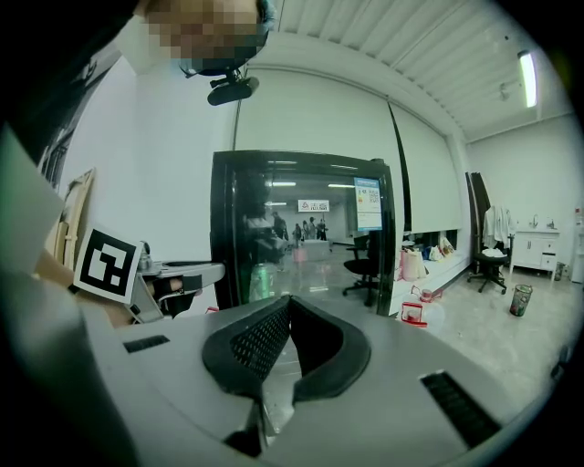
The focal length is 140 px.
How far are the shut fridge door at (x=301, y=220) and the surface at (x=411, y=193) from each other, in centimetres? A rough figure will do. about 181 cm
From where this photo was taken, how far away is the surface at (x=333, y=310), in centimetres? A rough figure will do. about 8 cm
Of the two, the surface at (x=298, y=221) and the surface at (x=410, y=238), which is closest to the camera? the surface at (x=298, y=221)
